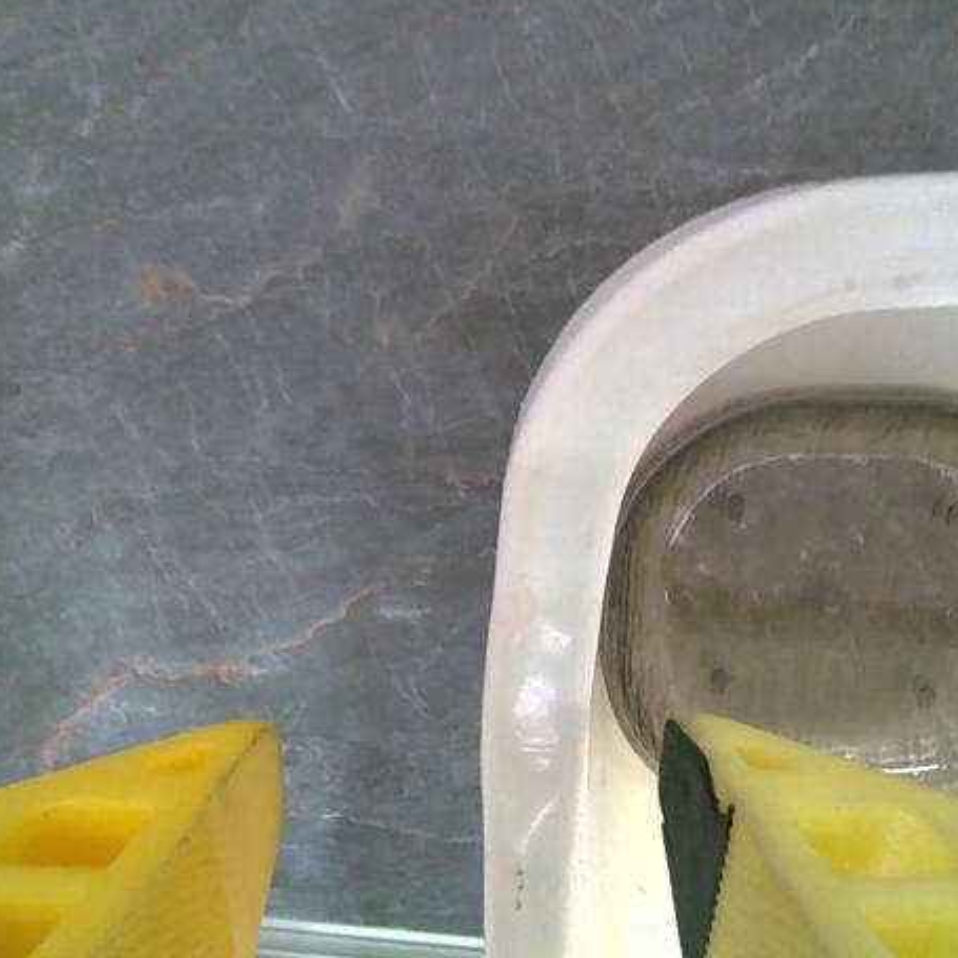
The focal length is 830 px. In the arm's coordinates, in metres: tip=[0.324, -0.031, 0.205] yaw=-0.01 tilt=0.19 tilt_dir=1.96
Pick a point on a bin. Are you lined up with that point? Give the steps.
Bin: pixel (862, 580)
Spot straight below the gripper: (472, 682)
Offset right in the picture ≈ 0.114 m
Offset up in the picture ≈ -0.055 m, ignoring height (the point only appears above the landing spot because of the viewpoint)
Picture right, in the arm's axes = (cos(yaw), sin(yaw)) = (cos(-0.01), sin(-0.01)) = (1.000, -0.010)
Picture up, in the arm's axes = (-sin(yaw), cos(yaw)) = (0.010, 1.000)
Move = offset right × picture right + offset up × picture up = 0.114 × (1.000, -0.010) + (-0.055) × (0.010, 1.000) = (0.113, -0.056) m
Target = tip + move = (0.324, -0.031) + (0.113, -0.056) = (0.437, -0.087) m
Length of the move = √(0.113² + (-0.056)²) = 0.126 m
Lined up (within 0.02 m)? 0.126 ≥ 0.02, so no
